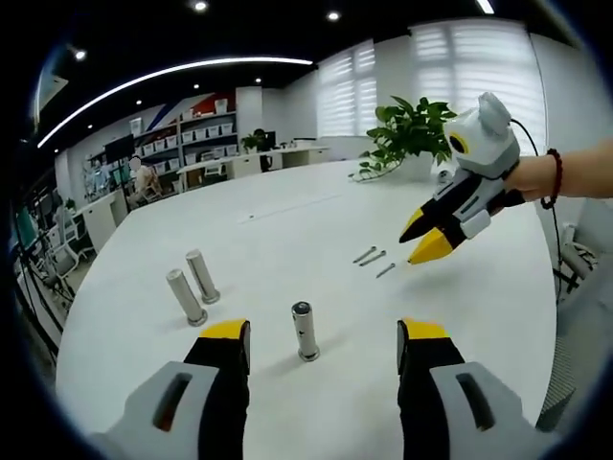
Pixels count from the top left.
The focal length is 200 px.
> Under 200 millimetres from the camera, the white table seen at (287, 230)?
no
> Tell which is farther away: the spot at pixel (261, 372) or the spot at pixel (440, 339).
the spot at pixel (261, 372)
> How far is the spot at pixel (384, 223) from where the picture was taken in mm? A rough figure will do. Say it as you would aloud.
three hundred eighty-seven millimetres
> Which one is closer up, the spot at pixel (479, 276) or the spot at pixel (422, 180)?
the spot at pixel (479, 276)
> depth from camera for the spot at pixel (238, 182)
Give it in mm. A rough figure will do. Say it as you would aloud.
eight hundred forty-eight millimetres
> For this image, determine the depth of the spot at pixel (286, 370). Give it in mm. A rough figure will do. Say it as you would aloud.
one hundred forty millimetres
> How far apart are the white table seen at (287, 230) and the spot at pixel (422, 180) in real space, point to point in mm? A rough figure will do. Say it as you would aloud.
six hundred sixty-eight millimetres
